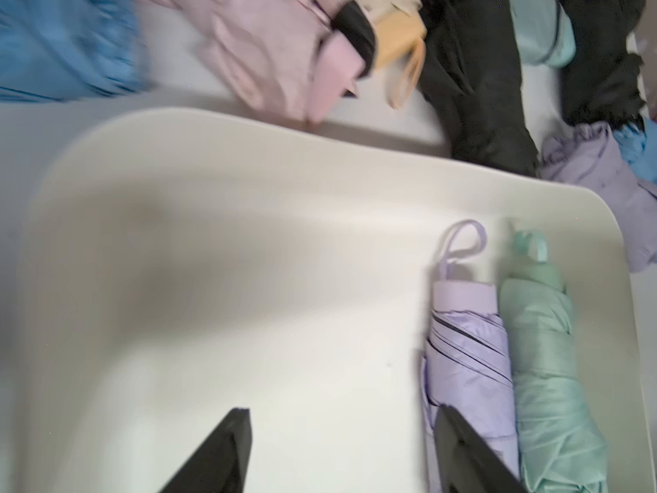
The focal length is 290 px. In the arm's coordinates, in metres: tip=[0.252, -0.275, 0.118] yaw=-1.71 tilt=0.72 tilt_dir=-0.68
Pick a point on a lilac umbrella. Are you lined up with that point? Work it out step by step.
Lilac umbrella: pixel (468, 359)
Going straight down, the gripper lands at: (276, 357)
Offset right in the picture ≈ 0.132 m
Offset up in the picture ≈ -0.005 m
Picture right, in the arm's axes = (cos(yaw), sin(yaw)) = (cos(-1.71), sin(-1.71)) = (-0.139, -0.990)
Picture up, in the arm's axes = (-sin(yaw), cos(yaw)) = (0.990, -0.139)
Move = offset right × picture right + offset up × picture up = 0.132 × (-0.139, -0.990) + (-0.005) × (0.990, -0.139) = (-0.023, -0.130) m
New position = tip + move = (0.252, -0.275) + (-0.023, -0.130) = (0.229, -0.405) m
Length of the move = √((-0.023)² + (-0.130)²) = 0.132 m
Lined up (within 0.02 m)? 0.132 ≥ 0.02, so no
